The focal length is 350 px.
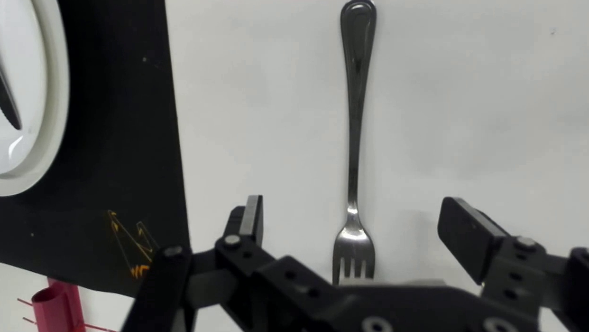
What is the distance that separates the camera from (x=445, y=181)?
0.639 ft

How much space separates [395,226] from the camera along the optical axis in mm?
212

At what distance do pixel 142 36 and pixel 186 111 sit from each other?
0.06m

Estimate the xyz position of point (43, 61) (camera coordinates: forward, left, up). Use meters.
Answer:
(0.240, 0.174, 0.073)

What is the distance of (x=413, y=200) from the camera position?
8.02 inches

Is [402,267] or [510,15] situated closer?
[510,15]

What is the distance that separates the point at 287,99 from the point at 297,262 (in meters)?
0.14

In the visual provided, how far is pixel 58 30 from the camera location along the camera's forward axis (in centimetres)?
23.7

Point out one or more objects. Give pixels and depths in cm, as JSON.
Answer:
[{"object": "silver fork", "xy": [357, 68], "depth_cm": 19.3}]

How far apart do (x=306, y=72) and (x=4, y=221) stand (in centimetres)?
36.3

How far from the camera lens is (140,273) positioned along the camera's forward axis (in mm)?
301

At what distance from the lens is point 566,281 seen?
115 mm

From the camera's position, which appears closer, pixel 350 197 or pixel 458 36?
pixel 458 36

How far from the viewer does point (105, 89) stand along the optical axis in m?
0.27

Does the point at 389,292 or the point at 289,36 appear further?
the point at 289,36

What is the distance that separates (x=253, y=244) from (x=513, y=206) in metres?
0.15

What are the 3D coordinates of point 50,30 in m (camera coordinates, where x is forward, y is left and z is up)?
(0.240, 0.169, 0.094)

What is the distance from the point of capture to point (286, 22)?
0.20 meters
